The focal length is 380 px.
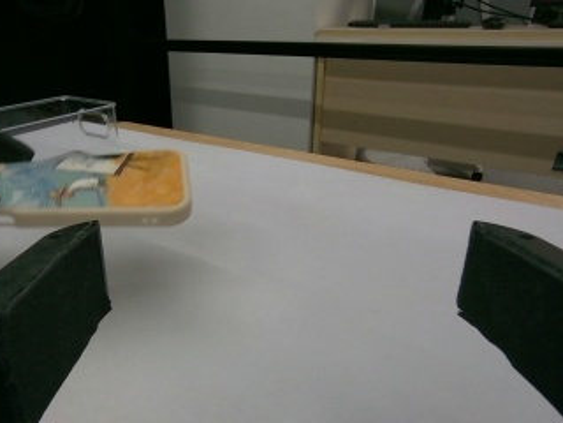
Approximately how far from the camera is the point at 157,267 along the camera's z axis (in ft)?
0.893

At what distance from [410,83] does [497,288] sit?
1.405 meters

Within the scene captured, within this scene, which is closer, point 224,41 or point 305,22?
point 224,41

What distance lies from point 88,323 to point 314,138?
1.557 metres

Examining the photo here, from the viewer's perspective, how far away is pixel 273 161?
47.9cm

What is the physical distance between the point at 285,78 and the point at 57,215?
1448 mm

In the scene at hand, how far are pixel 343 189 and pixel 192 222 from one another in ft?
0.534

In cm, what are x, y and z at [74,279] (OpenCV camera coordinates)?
(-4.3, 1.4, 7.6)

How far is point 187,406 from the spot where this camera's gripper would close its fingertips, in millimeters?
113

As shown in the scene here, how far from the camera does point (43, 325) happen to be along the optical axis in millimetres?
65

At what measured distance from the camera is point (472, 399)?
0.186 metres

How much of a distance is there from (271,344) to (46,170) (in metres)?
0.167

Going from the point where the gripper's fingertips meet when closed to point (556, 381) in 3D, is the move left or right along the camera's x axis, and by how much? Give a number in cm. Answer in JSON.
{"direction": "right", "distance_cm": 5.4}

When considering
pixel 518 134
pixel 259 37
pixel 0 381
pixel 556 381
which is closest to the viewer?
pixel 0 381

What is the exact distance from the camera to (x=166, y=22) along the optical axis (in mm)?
1665

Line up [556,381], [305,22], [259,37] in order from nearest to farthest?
1. [556,381]
2. [305,22]
3. [259,37]

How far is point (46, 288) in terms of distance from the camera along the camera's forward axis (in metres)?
0.067

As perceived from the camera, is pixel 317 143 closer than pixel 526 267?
No

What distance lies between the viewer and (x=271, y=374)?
0.193m

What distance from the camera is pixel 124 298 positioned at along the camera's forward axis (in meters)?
0.239

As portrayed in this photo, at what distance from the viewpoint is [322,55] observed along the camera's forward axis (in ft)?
3.730

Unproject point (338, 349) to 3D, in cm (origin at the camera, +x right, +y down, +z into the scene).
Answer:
(3.0, 7.5, 21.0)

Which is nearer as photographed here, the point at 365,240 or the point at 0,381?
the point at 0,381

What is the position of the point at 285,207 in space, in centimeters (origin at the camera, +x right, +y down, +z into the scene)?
(0.3, -0.4, 36.3)

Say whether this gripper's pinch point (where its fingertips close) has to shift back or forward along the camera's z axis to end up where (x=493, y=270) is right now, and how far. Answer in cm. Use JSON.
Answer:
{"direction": "back", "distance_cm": 2.1}

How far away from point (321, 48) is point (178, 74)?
899 millimetres

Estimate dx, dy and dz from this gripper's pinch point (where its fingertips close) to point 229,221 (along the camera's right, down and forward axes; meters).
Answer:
(-0.045, 0.002, 0.224)
